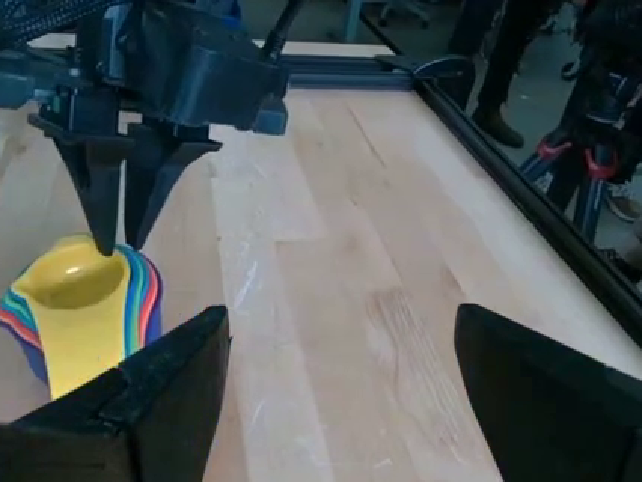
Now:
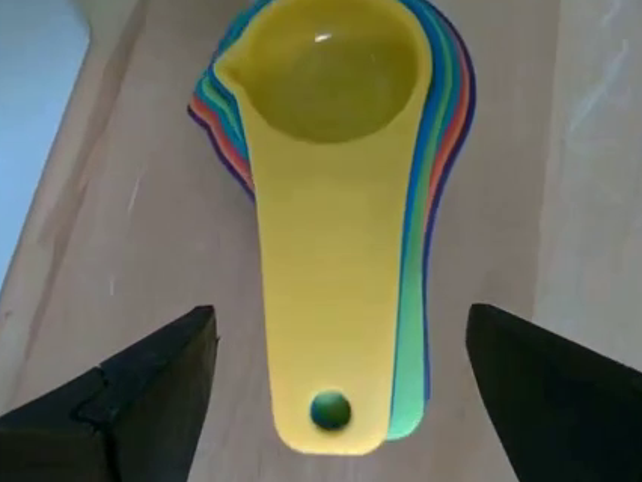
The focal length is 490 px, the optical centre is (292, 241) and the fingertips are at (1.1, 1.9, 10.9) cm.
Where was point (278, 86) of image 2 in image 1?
[49, 293]
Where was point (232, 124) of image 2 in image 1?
[25, 315]
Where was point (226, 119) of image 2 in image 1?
[21, 314]
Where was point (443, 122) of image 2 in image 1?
[142, 293]
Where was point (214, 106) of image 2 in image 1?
[13, 309]
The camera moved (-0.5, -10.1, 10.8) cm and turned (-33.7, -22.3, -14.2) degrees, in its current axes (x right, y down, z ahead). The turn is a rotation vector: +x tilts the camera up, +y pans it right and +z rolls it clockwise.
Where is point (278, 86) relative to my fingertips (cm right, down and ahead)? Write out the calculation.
In image 1: (49, 293)
Lens distortion: small
With the camera's turn undone = (49, 293) rotated by (33.7, 22.3, 14.2) degrees = (275, -48)
Shift in y = -48 − 86 = -134 px
Pixels from centre = -48 − 241 = -289 px
Depth = (focal length × move down − pixels from centre × move ahead) ÷ shift = (490 × (-10.1) − (-289) × 10.8) ÷ (-134) = (-4949 − (-3121.2)) ÷ (-134) = -1827.8 ÷ (-134) = 13.6 cm
Right of the camera = (x − centre x) × depth ÷ focal length = (278 − 292) × 13.6 ÷ 490 = -0.4 cm
Down from the camera = (y − centre y) × depth ÷ focal length = (86 − 241) × 13.6 ÷ 490 = -4.3 cm
From the fingertips = (right, down, depth) − fingertips = (-0.4, -4.3, 13.6) − (1.1, 1.9, 10.9) = (-1.5, -6.2, 2.7) cm
Between the fingers? no
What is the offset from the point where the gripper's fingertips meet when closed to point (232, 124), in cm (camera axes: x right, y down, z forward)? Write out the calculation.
In image 1: (25, 315)
Lens distortion: small
With the camera's turn undone = (25, 315) rotated by (33.7, 22.3, 14.2) degrees = (251, -27)
Shift in y = -27 − 124 = -151 px
Pixels from centre = -27 − 241 = -268 px
Depth = (focal length × move down − pixels from centre × move ahead) ÷ shift = (490 × (-10.1) − (-268) × 10.8) ÷ (-151) = (-4949 − (-2894.4)) ÷ (-151) = -2054.6 ÷ (-151) = 13.6 cm
Right of the camera = (x − centre x) × depth ÷ focal length = (232 − 292) × 13.6 ÷ 490 = -1.7 cm
Down from the camera = (y − centre y) × depth ÷ focal length = (124 − 241) × 13.6 ÷ 490 = -3.2 cm
From the fingertips = (right, down, depth) − fingertips = (-1.7, -3.2, 13.6) − (1.1, 1.9, 10.9) = (-2.8, -5.1, 2.7) cm
Between the fingers? no
